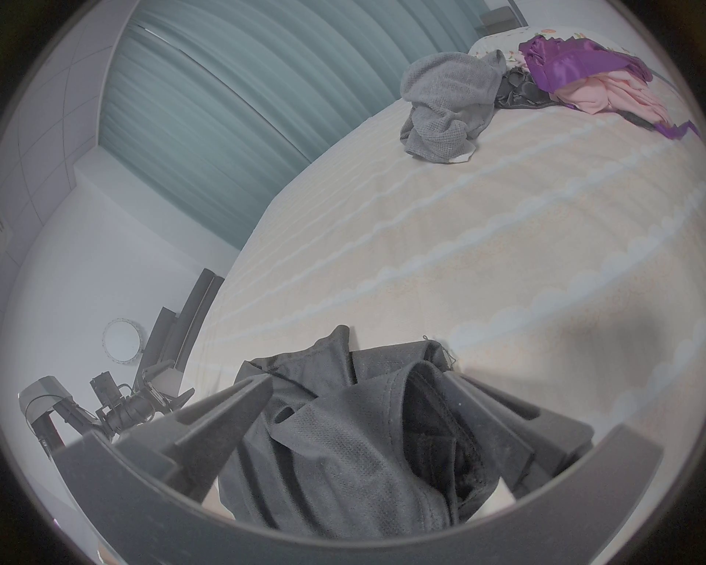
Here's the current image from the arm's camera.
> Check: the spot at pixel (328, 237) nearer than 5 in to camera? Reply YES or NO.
NO
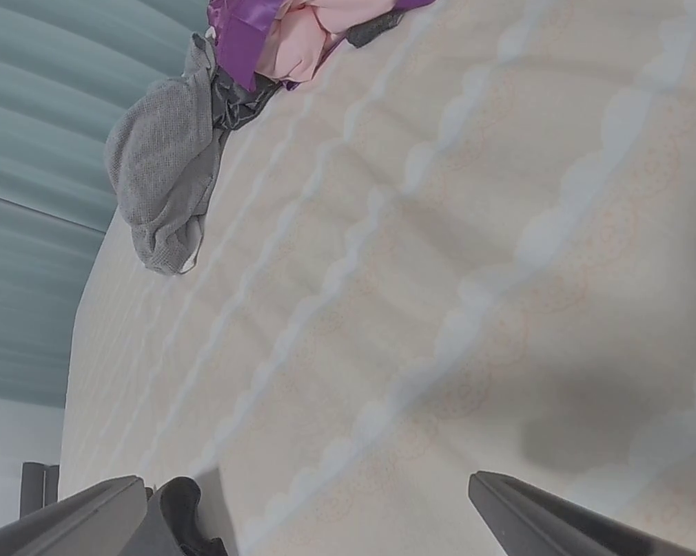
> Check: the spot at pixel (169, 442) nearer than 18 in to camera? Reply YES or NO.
YES
